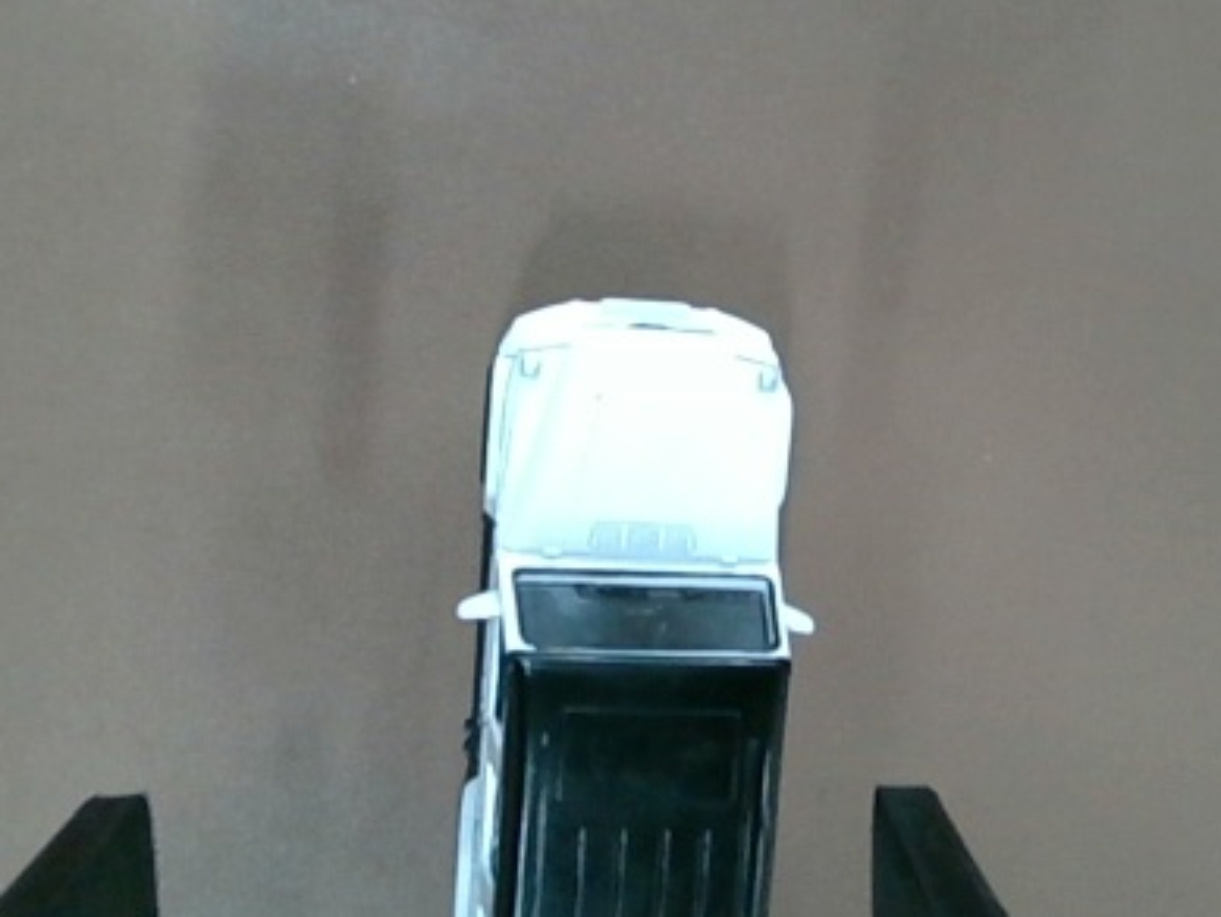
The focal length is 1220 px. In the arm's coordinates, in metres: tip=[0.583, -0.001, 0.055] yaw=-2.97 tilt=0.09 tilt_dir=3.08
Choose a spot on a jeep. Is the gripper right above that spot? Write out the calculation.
Jeep: pixel (626, 689)
Spot straight below the gripper: (518, 780)
Error right in the picture ≈ 0.015 m
Error up in the picture ≈ 0.013 m
Picture right, in the arm's axes = (cos(yaw), sin(yaw)) = (cos(-2.97), sin(-2.97)) = (-0.985, -0.171)
Picture up, in the arm's axes = (-sin(yaw), cos(yaw)) = (0.171, -0.985)
Move = error right × picture right + error up × picture up = 0.015 × (-0.985, -0.171) + 0.013 × (0.171, -0.985) = (-0.013, -0.015) m
New position = tip + move = (0.583, -0.001) + (-0.013, -0.015) = (0.570, -0.016) m
Distance to move = √((-0.013)² + (-0.015)²) = 0.01985 m
Lined up (within 0.02 m)? 0.01985 < 0.02, so yes
